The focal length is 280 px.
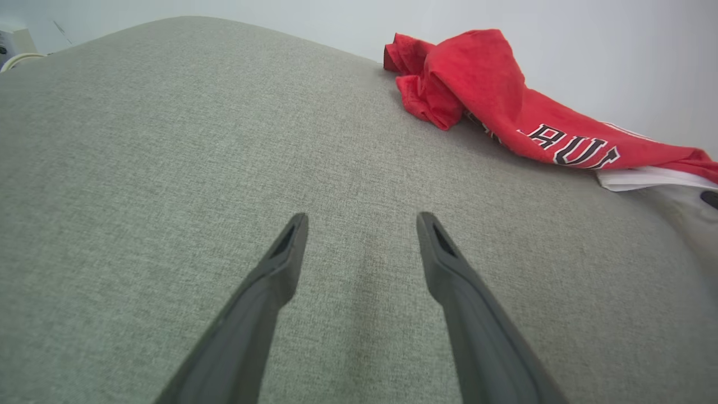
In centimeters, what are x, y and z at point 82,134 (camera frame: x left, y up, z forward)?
(16.6, 3.6, 15.8)

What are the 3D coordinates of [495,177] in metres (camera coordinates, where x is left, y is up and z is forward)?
(-0.111, 0.014, 0.218)

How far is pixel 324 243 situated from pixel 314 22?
49.8 centimetres

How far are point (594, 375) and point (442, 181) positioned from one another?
0.462 ft

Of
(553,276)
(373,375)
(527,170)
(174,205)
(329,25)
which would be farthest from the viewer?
(329,25)

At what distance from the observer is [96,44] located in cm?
23.8

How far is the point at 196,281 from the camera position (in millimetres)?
126

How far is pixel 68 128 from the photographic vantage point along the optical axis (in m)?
0.158

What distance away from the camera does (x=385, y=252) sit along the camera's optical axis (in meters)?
0.155

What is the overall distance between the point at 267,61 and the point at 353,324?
25.5 cm

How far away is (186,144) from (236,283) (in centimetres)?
9.7

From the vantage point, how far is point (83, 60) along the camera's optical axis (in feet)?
0.699

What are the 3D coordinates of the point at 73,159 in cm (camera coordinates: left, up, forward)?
(15.8, 2.0, 14.6)

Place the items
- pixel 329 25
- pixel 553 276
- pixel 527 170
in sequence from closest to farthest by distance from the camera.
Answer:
pixel 553 276
pixel 527 170
pixel 329 25

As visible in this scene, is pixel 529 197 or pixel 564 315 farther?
pixel 529 197

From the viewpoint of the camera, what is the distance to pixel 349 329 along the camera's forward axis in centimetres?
12.9

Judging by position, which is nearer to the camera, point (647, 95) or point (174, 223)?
point (174, 223)

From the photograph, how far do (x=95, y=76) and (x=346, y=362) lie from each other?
0.877 ft

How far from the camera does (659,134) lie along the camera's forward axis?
0.564 metres

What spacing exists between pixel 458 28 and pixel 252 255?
0.534 meters

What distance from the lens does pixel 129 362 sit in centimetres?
10.4

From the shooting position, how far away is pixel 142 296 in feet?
0.385
